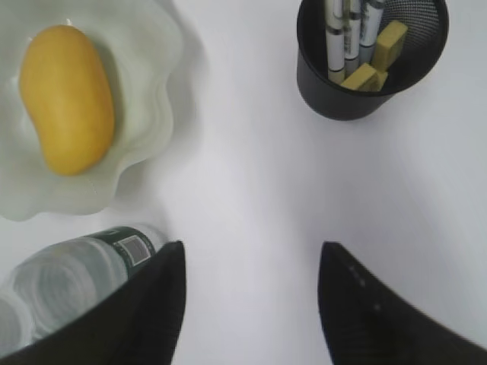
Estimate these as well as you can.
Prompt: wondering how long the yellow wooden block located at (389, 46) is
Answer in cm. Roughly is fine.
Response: 3 cm

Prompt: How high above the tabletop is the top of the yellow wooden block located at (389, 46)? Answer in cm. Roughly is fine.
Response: 8 cm

